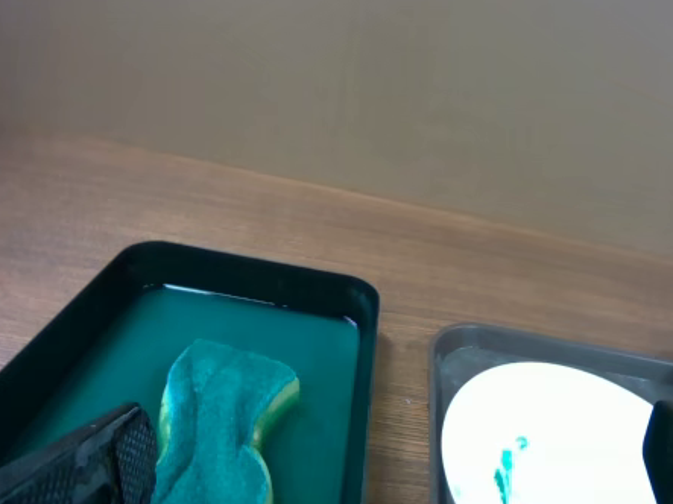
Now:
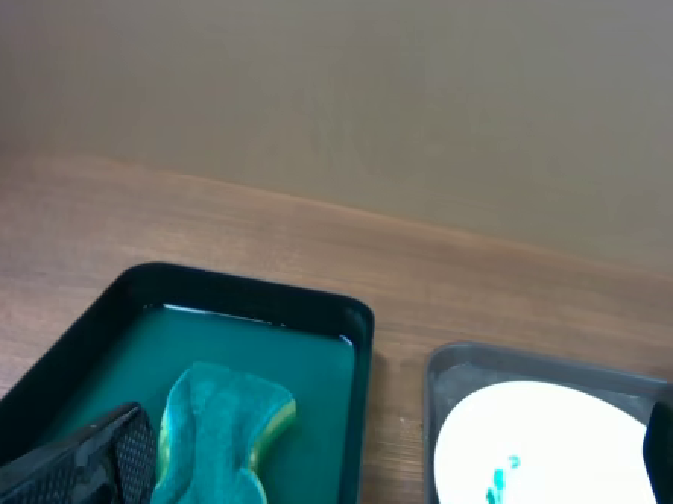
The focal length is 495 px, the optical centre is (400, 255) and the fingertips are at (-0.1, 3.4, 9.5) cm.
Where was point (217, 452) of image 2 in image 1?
[219, 429]
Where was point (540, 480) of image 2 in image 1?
[548, 461]
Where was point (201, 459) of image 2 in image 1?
[202, 435]
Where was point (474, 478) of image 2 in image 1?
[482, 459]
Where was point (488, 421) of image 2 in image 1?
[496, 402]
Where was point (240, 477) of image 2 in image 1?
[243, 454]
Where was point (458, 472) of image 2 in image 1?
[465, 453]
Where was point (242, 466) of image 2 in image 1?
[244, 444]
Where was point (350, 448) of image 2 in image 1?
[355, 428]
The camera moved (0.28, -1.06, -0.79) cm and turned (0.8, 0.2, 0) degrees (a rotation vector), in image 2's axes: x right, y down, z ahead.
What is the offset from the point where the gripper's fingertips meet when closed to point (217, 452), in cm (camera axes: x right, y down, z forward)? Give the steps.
In image 1: (219, 429)
Lens distortion: small
Without the rotation = (219, 429) rotated by (-0.8, -0.2, 0) degrees = (216, 437)
Parallax in y = 437 - 452 = -15 px
Pixels from centre = 437 - 255 = 182 px
Depth = (focal length * move down - pixels from centre * move ahead) / parallax = (495 * (-1.06) - 182 * (-0.79)) / (-15) = (-524.7 - (-143.78)) / (-15) = -380.92 / (-15) = 25.4 cm
Right of the camera = (x - centre x) * depth / focal length = (217 - 400) * 25.4 / 495 = -9.4 cm
Down from the camera = (y - centre y) * depth / focal length = (452 - 255) * 25.4 / 495 = 10.1 cm
Offset = (right, down, depth) - fingertips = (-9.4, 10.1, 25.4) - (-0.1, 3.4, 9.5) = (-9.3, 6.7, 15.9) cm
Between the fingers? no
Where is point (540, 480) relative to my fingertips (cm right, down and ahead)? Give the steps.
In image 1: (548, 461)
Lens distortion: small
Without the rotation = (548, 461) rotated by (-0.8, -0.2, 0) degrees = (547, 469)
Parallax in y = 469 - 480 = -11 px
Pixels from centre = 469 - 255 = 214 px
Depth = (focal length * move down - pixels from centre * move ahead) / parallax = (495 * (-1.06) - 214 * (-0.79)) / (-11) = (-524.7 - (-169.06)) / (-11) = -355.64 / (-11) = 32.3 cm
Right of the camera ~ 9.2 cm
Down from the camera ~ 14.9 cm
Offset = (right, down, depth) - fingertips = (9.2, 14.9, 32.3) - (-0.1, 3.4, 9.5) = (9.3, 11.5, 22.8) cm
Between the fingers? no
